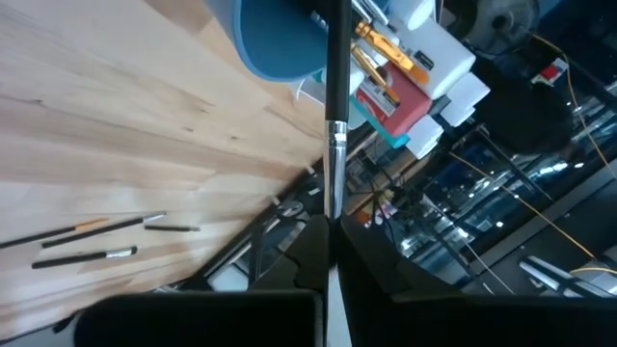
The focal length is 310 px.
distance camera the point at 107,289 51.4 centimeters
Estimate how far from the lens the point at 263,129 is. 43.1 centimeters
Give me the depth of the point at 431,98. 29.1 centimeters
